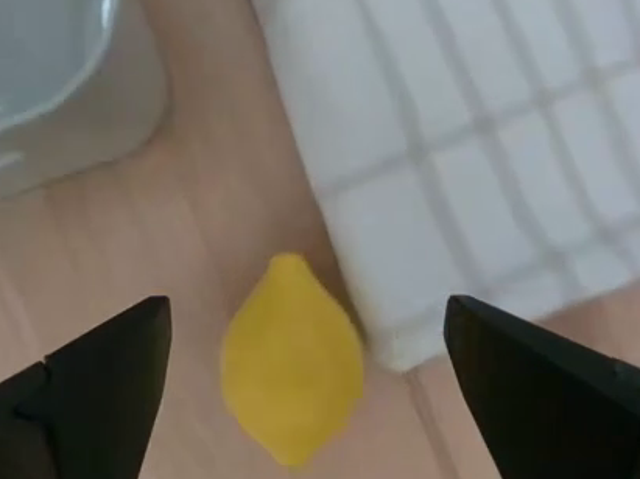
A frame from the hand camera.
* **the yellow lemon located at (x=291, y=358) ↔ the spot at (x=566, y=165) distance:** 10.8cm
* **direct distance the spot at (x=467, y=335)–the spot at (x=466, y=48):** 10.6cm
* **camera-to-spot at (x=595, y=439) distance:** 7.0cm
* **true distance the spot at (x=232, y=227) to the spot at (x=122, y=220):** 3.9cm
* **nearer to lens (the spot at (x=466, y=48) / the yellow lemon located at (x=291, y=358)):** the yellow lemon located at (x=291, y=358)
* **camera distance difference the spot at (x=232, y=227) vs the spot at (x=467, y=335):** 7.1cm
* **distance from camera to the spot at (x=509, y=226):** 17.0cm
